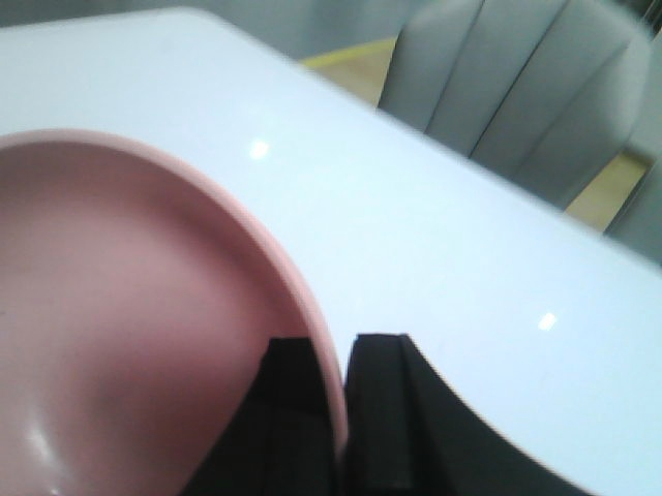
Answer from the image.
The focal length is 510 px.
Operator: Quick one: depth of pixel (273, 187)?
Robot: 0.531 metres.
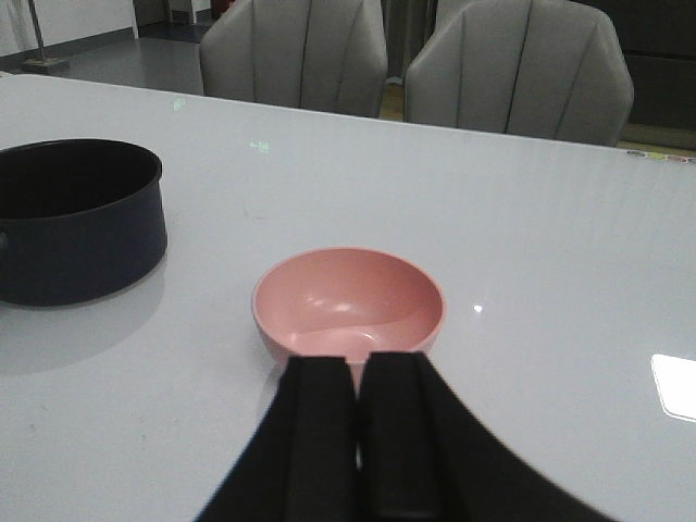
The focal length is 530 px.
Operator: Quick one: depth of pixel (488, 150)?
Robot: 0.815 metres.
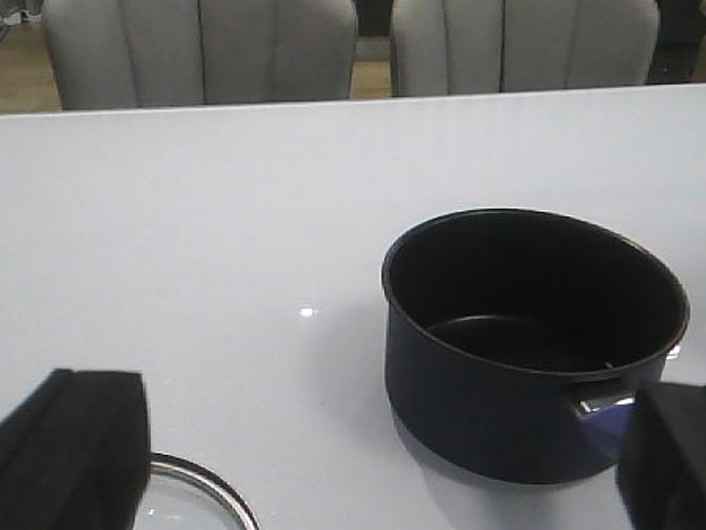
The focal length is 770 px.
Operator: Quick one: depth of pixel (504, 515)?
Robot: 0.402 metres.
